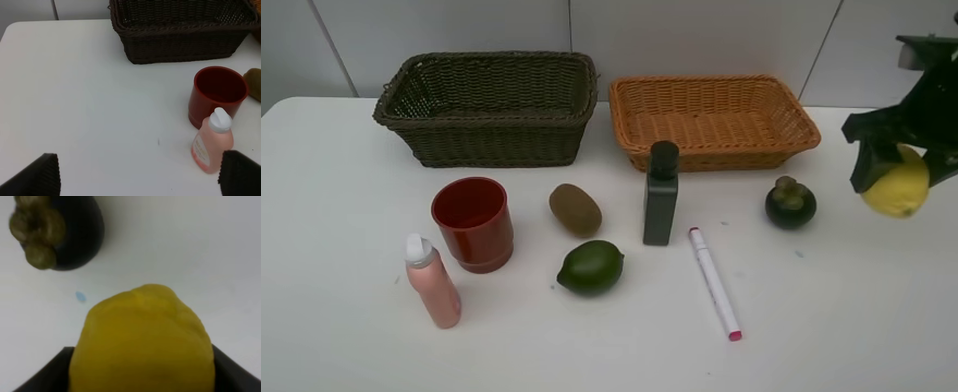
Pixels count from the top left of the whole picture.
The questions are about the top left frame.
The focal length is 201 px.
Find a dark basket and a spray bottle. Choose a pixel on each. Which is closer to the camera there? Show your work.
Dark basket: pixel (179, 36), depth ≈ 45.5 cm
Spray bottle: pixel (212, 140), depth ≈ 30.3 cm
Comparison: 30.3 < 45.5
Closer to the camera: spray bottle
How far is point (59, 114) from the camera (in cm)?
42.8
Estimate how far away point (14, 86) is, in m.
0.48
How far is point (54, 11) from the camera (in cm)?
68.7
